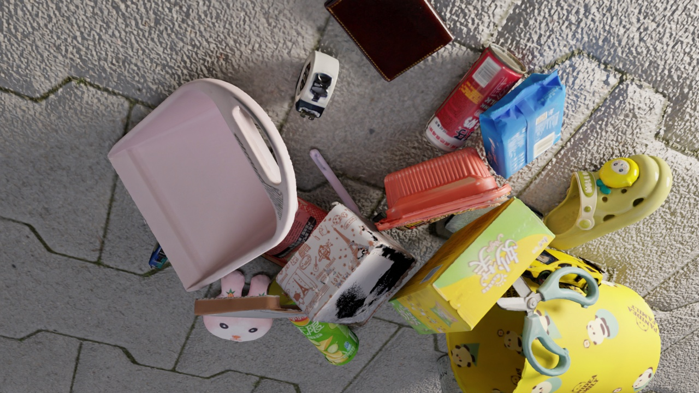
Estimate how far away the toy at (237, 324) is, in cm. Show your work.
Edge pixels: (237, 270), (237, 341)
True size across the line of sight ≈ 12.4 cm
Apparent size = 341 - 270 = 71 px
Focal length ≈ 500 px
Distance from the camera = focal length * true size / apparent size = 500 * 12.4 / 71 = 87.3 cm
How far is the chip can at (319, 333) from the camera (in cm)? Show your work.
Edge pixels: (274, 279), (351, 360)
True size across the line of sight ≈ 19.6 cm
Apparent size = sqrt((351 - 274)^2 + (360 - 279)^2) = 112 px
Distance from the camera = focal length * true size / apparent size = 500 * 19.6 / 112 = 87.5 cm
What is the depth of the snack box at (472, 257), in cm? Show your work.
Edge pixels: (530, 210), (415, 330)
True size across the line of sight ≈ 21.6 cm
Apparent size = sqrt((530 - 415)^2 + (330 - 210)^2) = 166 px
Distance from the camera = focal length * true size / apparent size = 500 * 21.6 / 166 = 65.1 cm
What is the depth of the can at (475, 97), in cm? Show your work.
Edge pixels: (511, 53), (432, 144)
True size across the line of sight ≈ 14.6 cm
Apparent size = sqrt((511 - 432)^2 + (144 - 53)^2) = 121 px
Distance from the camera = focal length * true size / apparent size = 500 * 14.6 / 121 = 60.3 cm
